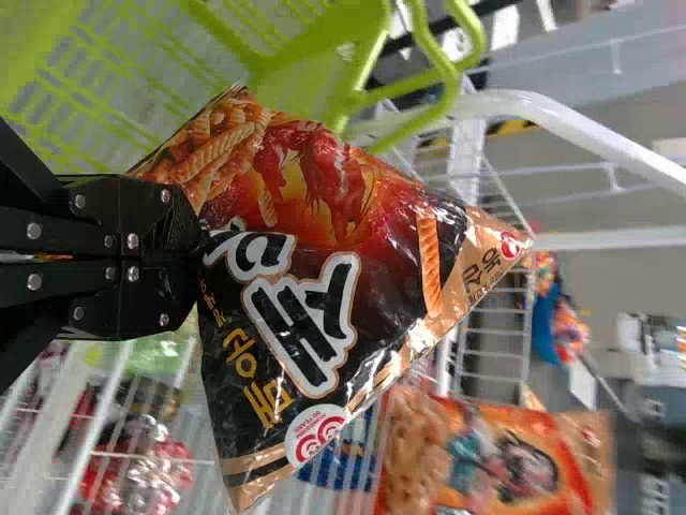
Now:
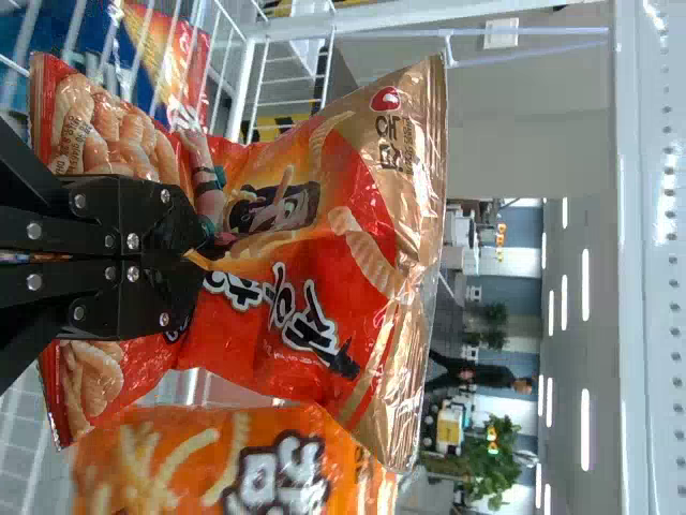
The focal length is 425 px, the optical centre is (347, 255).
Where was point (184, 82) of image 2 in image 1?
hidden
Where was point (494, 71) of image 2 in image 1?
[665, 192]
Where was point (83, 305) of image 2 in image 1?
on the gripper
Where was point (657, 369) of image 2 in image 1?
out of view
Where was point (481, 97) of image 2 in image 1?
[652, 218]
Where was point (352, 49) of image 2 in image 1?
[505, 178]
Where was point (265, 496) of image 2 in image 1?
out of view
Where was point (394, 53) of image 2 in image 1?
[550, 179]
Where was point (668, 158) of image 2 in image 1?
out of view
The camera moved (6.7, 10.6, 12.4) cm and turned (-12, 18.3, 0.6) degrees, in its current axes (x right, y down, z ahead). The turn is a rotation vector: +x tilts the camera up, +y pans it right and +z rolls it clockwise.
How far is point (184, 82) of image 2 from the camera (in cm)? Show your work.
Match in image 1: hidden, so can't triangulate
Estimated depth ≈ 38.7 cm
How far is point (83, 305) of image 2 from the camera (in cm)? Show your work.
Match in image 1: it moves with the camera, so can't triangulate
Estimated depth ≈ 11.4 cm
